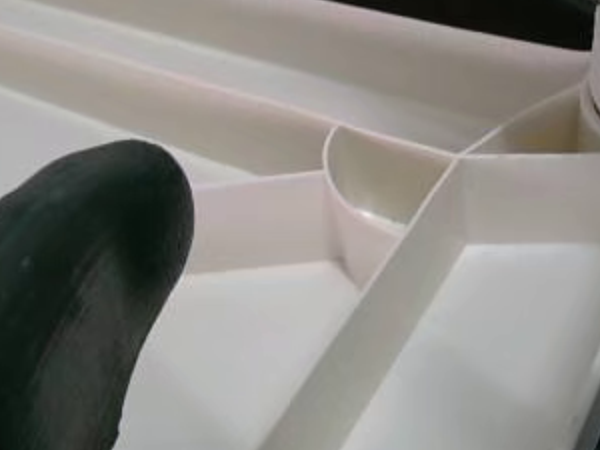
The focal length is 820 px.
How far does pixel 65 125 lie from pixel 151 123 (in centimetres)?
2.9

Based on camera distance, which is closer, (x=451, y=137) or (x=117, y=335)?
(x=117, y=335)

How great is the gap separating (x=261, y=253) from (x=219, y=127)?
0.152 feet

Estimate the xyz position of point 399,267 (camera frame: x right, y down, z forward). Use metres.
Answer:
(0.021, 0.009, 0.174)

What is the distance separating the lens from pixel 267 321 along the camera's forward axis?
0.188 m

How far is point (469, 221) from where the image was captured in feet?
0.619

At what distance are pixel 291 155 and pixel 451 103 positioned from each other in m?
0.047

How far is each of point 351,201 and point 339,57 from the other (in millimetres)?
58

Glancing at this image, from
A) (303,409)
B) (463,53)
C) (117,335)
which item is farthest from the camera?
(463,53)

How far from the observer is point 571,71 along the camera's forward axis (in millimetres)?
199

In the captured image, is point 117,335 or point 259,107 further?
point 259,107

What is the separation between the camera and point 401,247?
0.175 metres

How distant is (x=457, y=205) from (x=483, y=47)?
5.0 cm

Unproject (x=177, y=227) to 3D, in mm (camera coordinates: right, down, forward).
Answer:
(-14, 0, 98)

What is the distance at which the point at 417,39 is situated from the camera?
0.717ft

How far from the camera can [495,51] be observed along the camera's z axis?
0.208 meters

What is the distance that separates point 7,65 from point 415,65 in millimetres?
133

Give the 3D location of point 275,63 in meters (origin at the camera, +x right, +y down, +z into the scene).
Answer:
(-0.008, -0.051, 0.251)

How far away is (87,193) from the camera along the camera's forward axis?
81 mm

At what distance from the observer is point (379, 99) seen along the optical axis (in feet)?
0.765

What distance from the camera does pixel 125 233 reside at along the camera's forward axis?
0.271 feet

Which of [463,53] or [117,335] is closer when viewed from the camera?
[117,335]

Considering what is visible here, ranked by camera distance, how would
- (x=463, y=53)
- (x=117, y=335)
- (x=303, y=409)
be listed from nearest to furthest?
1. (x=117, y=335)
2. (x=303, y=409)
3. (x=463, y=53)
